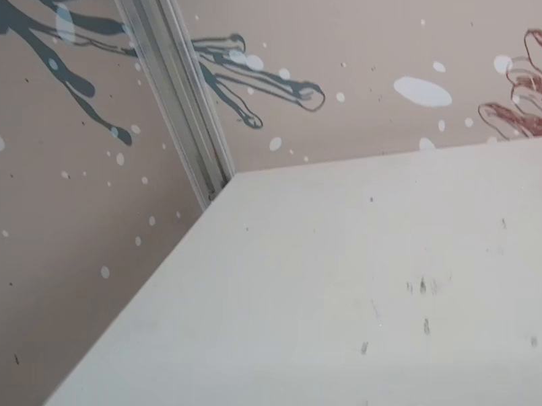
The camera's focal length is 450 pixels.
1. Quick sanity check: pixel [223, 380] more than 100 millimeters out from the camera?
Yes
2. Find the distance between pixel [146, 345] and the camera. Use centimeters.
34 centimeters
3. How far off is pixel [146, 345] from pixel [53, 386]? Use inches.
5 inches
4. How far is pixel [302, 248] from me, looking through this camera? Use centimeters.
38 centimeters
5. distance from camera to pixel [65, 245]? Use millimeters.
440 millimeters
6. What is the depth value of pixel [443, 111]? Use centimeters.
49 centimeters
